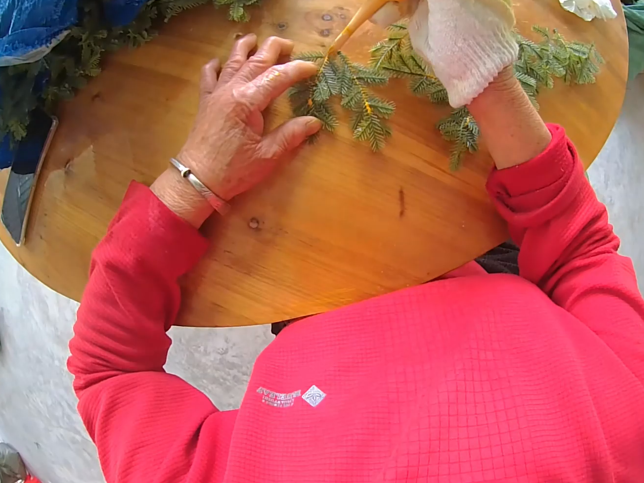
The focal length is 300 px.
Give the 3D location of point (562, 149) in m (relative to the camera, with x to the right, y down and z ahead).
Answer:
(0.169, -0.065, 0.156)

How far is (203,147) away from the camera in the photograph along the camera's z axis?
186 mm

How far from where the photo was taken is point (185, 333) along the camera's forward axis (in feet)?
3.32

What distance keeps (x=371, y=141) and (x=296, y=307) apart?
0.15m

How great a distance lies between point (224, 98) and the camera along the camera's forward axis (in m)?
0.18

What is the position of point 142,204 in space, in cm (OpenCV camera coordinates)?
(-12.9, -2.5, 18.6)

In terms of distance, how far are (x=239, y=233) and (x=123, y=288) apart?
0.351 feet

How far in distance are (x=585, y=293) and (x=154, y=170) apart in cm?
37.6

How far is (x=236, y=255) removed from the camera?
0.25 meters

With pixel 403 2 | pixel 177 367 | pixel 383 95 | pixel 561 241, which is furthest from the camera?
pixel 177 367

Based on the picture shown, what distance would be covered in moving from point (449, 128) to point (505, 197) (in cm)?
7.3

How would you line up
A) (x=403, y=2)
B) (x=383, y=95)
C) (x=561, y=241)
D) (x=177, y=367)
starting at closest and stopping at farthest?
(x=403, y=2)
(x=561, y=241)
(x=383, y=95)
(x=177, y=367)

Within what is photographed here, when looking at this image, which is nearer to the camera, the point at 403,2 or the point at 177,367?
the point at 403,2

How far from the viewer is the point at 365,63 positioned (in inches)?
8.79

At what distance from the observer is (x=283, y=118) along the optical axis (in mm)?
236

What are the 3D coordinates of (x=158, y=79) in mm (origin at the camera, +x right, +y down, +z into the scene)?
(-162, -151, 227)

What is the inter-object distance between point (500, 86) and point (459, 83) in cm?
2.7

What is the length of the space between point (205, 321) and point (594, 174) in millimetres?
1497

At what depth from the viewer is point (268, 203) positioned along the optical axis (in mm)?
242

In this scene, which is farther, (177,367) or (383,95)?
(177,367)

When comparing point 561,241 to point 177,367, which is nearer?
point 561,241

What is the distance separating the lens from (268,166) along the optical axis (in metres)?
0.21

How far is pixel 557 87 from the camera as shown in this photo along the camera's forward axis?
21.9 cm
